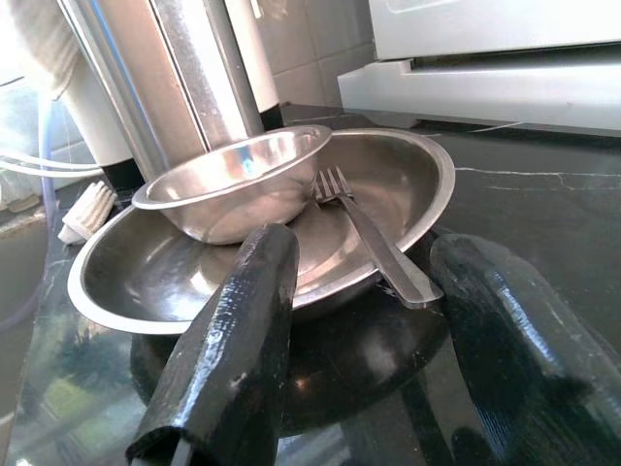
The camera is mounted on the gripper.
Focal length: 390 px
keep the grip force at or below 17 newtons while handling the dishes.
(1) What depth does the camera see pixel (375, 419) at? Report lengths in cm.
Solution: 12.0 cm
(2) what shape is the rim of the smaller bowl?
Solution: the smaller bowl's rim is round.
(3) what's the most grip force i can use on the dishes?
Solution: you can use up to 17 newtons.
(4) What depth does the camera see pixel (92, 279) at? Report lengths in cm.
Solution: 18.6 cm
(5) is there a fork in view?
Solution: yes, there's a metal fork leaning in the larger dish.
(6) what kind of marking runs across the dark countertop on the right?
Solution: thin white veins, like marble
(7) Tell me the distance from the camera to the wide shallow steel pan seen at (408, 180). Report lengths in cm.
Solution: 21.9 cm
